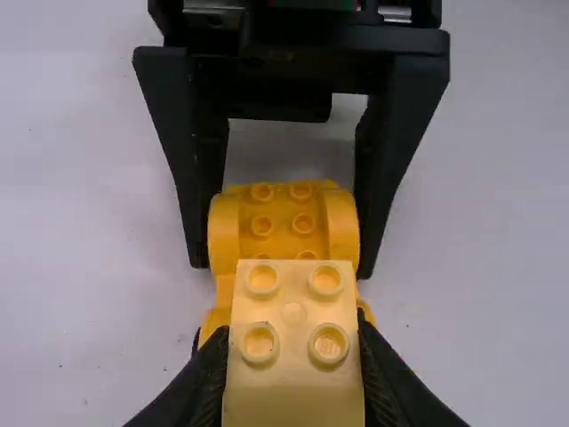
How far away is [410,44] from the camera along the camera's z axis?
0.111m

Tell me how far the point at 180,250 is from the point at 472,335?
12.8 centimetres

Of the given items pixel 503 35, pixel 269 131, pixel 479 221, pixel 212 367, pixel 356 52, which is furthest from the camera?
pixel 503 35

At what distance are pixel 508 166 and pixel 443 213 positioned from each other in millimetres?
52

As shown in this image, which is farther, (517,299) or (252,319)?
(517,299)

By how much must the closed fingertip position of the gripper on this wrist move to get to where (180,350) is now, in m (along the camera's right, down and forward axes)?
(-0.043, 0.017, 0.039)

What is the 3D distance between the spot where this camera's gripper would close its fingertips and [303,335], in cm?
1.2

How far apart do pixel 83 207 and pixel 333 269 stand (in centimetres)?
13.6

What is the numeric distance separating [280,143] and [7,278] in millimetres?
140

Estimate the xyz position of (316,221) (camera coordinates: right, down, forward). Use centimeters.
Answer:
(0.9, 0.2, 13.0)

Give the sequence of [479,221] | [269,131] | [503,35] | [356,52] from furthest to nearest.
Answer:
[503,35]
[269,131]
[479,221]
[356,52]

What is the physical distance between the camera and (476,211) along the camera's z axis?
6.60 inches

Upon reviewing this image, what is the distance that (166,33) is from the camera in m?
0.122

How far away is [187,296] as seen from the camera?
14.5 centimetres

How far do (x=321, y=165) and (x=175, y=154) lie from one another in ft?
0.272

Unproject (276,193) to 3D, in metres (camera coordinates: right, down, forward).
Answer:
(-0.006, -0.009, 0.135)

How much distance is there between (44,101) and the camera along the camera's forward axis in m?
0.206

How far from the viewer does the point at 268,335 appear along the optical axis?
0.084 meters

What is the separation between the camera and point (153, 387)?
4.98 inches

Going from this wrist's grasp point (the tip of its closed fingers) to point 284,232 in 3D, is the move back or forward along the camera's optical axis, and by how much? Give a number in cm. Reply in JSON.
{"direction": "forward", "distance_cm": 3.3}

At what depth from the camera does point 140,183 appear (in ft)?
0.573

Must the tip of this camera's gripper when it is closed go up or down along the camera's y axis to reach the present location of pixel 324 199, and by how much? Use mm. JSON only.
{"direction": "up", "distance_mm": 41}

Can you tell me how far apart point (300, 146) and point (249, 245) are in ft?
0.269

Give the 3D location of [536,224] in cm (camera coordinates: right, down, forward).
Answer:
(11.6, 0.4, 16.4)

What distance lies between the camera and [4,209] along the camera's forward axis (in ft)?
0.546

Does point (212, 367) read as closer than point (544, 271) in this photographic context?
Yes

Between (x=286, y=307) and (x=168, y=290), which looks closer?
(x=286, y=307)
